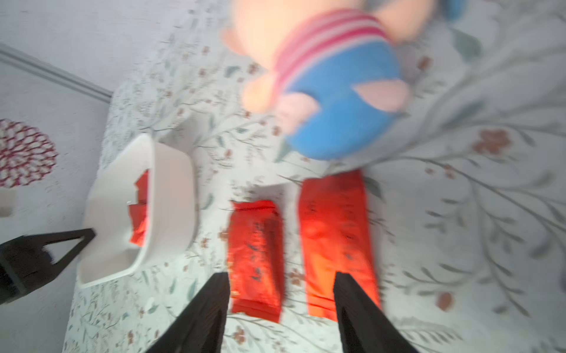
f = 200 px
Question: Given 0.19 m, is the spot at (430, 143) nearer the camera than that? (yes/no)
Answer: Yes

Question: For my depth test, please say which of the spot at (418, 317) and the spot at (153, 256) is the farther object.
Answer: spot at (153, 256)

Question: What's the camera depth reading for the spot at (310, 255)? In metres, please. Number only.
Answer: 0.158

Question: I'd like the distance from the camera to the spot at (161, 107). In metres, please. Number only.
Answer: 0.409

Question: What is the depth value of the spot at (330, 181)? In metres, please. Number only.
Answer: 0.167

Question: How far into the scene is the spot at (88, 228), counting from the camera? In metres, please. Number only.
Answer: 0.340

